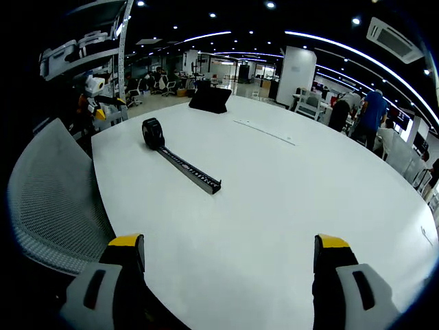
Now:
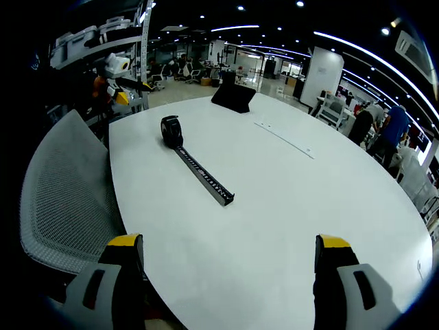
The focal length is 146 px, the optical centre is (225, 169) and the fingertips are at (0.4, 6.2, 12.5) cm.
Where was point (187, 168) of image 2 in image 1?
[171, 165]
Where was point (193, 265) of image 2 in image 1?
[188, 259]
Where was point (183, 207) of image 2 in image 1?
[170, 200]
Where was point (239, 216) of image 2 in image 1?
[228, 202]
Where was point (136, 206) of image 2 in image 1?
[122, 206]
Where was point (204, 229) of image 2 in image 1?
[195, 220]
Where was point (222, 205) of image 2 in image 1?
[210, 193]
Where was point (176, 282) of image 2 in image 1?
[172, 280]
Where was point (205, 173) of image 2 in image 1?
[189, 167]
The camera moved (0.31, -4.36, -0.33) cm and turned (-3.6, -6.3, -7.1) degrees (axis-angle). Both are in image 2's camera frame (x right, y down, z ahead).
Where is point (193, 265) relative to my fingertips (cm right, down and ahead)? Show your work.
Same point in image 1: (188, 259)
Lens distortion: too large to triangulate
Depth by eye ≈ 19.6 cm
Right of the camera ≈ -5.1 cm
Down from the camera ≈ 15.7 cm
From the fingertips = (right, down, depth) - fingertips = (-5.1, 15.7, 19.6) - (0.4, 6.2, 12.5) = (-5.5, 9.5, 7.1) cm
Between the fingers? no
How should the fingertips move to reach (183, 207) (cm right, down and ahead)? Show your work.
Same point in image 1: (170, 200)
Lens distortion: small
Without the rotation = (170, 200) rotated by (3.6, 6.3, 7.1) degrees = (185, 184)
Disparity in y = 184 - 207 = -23 px
Pixels from centre = 184 - 169 = 15 px
Depth = (focal length * move down - pixels from centre * move ahead) / disparity = (146 * (-4.36) - 15 * (-0.33)) / (-23) = (-636.56 - (-4.95)) / (-23) = -631.61 / (-23) = 27.5 cm
Right of the camera ≈ -8.3 cm
Down from the camera ≈ 7.6 cm
From the fingertips = (right, down, depth) - fingertips = (-8.3, 7.6, 27.5) - (0.4, 6.2, 12.5) = (-8.7, 1.4, 15.0) cm
Between the fingers? no
